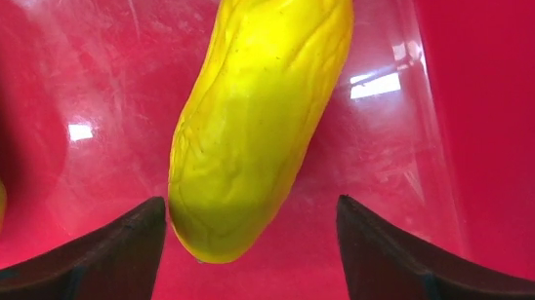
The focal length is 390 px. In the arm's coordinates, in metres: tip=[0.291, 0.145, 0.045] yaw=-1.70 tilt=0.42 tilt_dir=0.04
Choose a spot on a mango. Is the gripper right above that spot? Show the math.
Mango: pixel (280, 36)
Where the gripper would land: (250, 206)
Offset right in the image: about 0.009 m
Offset up in the image: about 0.067 m
Image right, in the arm's axes = (cos(yaw), sin(yaw)) = (cos(-1.70), sin(-1.70)) = (-0.129, -0.992)
Image up, in the arm's axes = (-sin(yaw), cos(yaw)) = (0.992, -0.129)
Move = offset right * image right + offset up * image up = 0.009 * (-0.129, -0.992) + 0.067 * (0.992, -0.129) = (0.065, -0.018) m
Goal = tip + move = (0.291, 0.145) + (0.065, -0.018) = (0.356, 0.127) m
Length of the move = sqrt(0.065^2 + (-0.018)^2) = 0.067 m
Lined up (within 0.02 m)? 0.067 >= 0.02, so no
